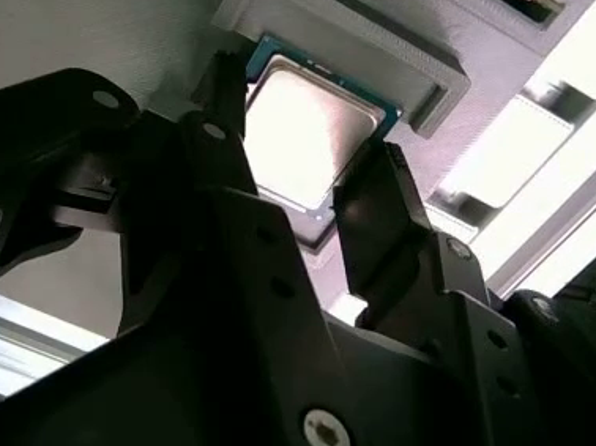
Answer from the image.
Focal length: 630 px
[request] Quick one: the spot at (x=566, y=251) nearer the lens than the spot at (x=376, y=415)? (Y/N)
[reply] N
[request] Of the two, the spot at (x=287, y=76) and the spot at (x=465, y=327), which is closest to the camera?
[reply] the spot at (x=465, y=327)
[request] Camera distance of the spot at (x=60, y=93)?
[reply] 10.2 cm
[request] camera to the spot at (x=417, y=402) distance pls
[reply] 8.5 cm
